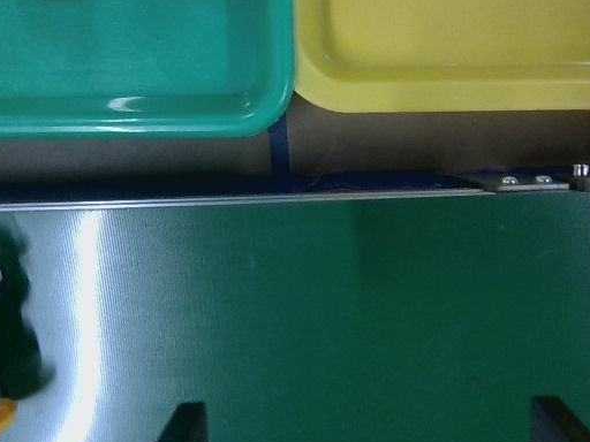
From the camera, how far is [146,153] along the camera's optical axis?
0.290 m

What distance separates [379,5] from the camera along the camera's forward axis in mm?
269

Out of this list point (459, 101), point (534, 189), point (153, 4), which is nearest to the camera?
point (534, 189)

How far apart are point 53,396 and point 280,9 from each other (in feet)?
0.665

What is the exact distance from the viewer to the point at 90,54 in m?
0.278

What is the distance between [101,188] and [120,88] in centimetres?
5.5

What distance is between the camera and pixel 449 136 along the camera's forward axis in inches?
11.12

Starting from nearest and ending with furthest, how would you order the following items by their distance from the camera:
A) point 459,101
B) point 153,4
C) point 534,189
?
1. point 534,189
2. point 459,101
3. point 153,4

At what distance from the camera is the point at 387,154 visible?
0.285 meters

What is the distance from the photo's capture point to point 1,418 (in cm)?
22.4

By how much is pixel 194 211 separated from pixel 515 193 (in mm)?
134

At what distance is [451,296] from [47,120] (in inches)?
8.06

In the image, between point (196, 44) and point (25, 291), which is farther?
point (196, 44)

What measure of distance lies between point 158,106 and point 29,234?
8.5cm

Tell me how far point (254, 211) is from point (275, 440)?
104 mm

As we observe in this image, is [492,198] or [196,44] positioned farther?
[196,44]

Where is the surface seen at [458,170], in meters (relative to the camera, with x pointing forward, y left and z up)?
(0.286, -0.088, 0.027)

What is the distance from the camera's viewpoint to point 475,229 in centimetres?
22.2

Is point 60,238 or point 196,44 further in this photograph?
point 196,44

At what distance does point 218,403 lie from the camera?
240 mm

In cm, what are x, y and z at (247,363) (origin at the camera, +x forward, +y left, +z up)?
(23.7, 2.1, -6.2)

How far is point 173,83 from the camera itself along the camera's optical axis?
278 mm

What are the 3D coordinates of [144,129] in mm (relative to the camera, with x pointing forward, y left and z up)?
(257, 71, 43)
